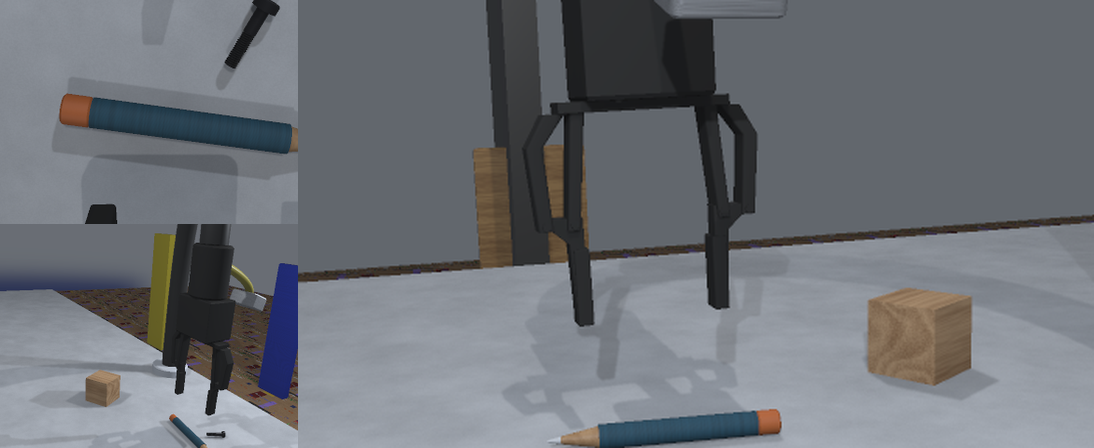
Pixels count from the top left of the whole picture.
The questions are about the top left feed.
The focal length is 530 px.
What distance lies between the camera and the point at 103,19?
232 mm

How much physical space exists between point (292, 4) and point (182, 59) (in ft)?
0.177

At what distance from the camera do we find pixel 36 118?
0.827ft

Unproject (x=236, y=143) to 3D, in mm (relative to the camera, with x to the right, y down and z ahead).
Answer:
(39, 14, 234)

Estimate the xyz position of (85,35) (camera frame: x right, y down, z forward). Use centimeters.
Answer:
(-2.8, -3.4, 23.5)

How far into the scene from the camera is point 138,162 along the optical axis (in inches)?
10.09

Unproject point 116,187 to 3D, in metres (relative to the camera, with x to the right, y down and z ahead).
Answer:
(-0.016, 0.037, 0.263)

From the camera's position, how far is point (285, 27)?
226 mm

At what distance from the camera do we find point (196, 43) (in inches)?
9.14

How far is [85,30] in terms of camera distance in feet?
0.769

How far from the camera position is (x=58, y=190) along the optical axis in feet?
0.872

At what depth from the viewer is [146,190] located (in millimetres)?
262

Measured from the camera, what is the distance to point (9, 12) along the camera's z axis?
0.234 metres
